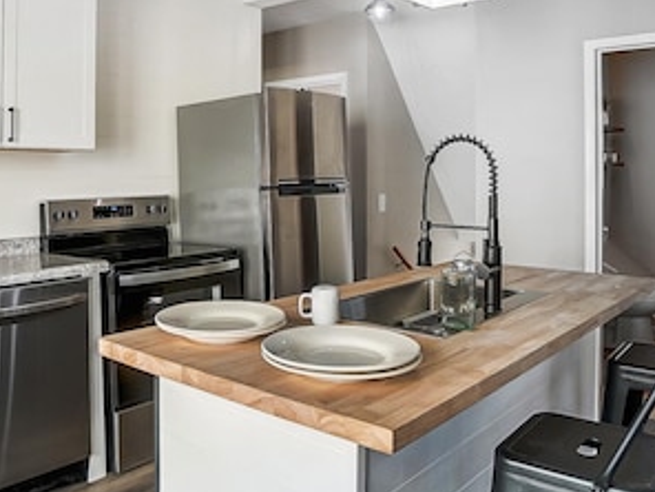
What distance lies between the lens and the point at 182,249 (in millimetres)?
3592

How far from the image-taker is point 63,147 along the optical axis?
3014 mm

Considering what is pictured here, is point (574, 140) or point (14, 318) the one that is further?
point (574, 140)

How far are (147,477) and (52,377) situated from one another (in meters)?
0.68

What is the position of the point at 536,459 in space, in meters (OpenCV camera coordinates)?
(0.44, 0.46, 1.50)

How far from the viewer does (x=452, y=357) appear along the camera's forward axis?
153 cm

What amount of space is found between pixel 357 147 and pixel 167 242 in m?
2.22

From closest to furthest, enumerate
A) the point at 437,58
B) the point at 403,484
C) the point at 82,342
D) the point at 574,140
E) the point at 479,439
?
the point at 403,484, the point at 479,439, the point at 82,342, the point at 574,140, the point at 437,58

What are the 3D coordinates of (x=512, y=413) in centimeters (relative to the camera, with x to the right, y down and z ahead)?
(52, 47, 198)

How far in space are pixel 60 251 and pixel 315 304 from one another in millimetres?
2084

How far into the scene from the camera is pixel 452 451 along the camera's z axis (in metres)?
1.66

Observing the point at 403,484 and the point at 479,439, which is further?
the point at 479,439

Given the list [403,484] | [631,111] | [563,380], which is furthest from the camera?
[631,111]

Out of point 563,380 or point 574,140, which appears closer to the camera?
point 563,380

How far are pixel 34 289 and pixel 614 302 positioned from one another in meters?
2.16

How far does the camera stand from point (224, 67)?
425 cm

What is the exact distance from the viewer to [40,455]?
268cm

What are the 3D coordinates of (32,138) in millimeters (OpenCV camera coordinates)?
(-1382, -500, 2860)

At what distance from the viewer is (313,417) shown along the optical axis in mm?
1156

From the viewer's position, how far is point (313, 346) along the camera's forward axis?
1.50 metres

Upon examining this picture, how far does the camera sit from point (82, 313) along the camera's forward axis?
2.78 m

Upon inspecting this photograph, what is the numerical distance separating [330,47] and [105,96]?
94.7 inches

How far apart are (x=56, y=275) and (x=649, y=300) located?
2700 millimetres
